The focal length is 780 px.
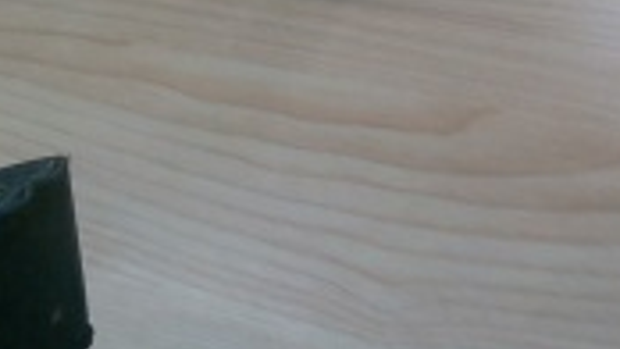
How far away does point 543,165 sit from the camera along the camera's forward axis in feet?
0.744

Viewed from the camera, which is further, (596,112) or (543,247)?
(596,112)

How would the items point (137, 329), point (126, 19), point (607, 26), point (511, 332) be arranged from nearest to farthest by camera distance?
point (511, 332), point (137, 329), point (607, 26), point (126, 19)

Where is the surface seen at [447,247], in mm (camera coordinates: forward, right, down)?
(218, 39, 20)

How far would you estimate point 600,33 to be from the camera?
0.252 meters

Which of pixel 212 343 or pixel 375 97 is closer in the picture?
pixel 212 343

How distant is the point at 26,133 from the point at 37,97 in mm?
16

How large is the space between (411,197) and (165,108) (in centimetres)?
9.3

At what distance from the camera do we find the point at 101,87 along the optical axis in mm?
281

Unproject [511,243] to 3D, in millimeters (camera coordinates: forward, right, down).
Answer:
(214, 57, 19)

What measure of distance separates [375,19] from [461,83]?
0.044 m

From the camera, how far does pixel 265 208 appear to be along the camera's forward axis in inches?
9.34

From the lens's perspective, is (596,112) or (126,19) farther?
(126,19)

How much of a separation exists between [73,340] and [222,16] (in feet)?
0.715

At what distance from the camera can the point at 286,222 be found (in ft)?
0.764

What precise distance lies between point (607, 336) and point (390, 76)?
0.110 metres

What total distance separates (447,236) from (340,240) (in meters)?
0.031

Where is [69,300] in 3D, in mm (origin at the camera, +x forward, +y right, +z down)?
(87, -25, 13)

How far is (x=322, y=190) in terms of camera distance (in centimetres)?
23.7

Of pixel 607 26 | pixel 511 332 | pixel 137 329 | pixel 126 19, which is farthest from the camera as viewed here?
pixel 126 19

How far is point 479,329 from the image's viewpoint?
0.661 ft

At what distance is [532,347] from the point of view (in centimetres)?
19.6

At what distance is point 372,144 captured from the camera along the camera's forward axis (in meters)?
0.244
